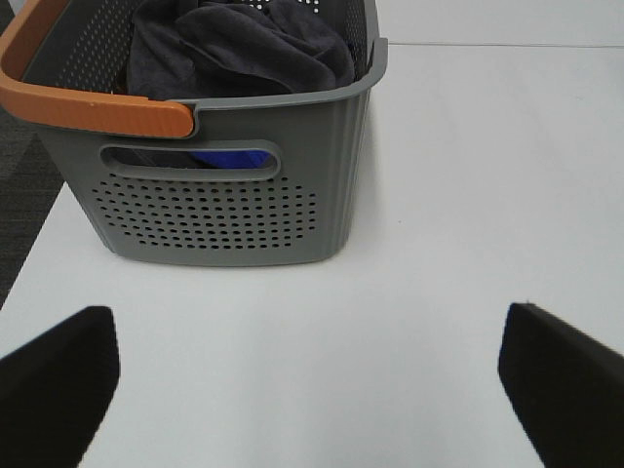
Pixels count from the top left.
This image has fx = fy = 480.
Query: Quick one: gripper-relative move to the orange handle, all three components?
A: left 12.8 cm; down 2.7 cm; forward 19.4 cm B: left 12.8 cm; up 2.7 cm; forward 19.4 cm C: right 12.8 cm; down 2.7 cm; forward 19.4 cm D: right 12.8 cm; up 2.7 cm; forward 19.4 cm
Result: B
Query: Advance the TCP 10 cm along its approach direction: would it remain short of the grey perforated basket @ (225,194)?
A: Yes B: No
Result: A
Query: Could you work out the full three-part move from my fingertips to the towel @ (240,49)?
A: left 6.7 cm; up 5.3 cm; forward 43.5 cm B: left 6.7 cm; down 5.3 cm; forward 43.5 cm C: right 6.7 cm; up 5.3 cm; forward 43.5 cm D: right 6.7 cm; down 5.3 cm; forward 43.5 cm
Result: A
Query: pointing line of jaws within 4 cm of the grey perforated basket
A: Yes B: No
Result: B
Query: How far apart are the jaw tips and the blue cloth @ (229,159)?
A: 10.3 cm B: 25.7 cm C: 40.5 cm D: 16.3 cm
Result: B
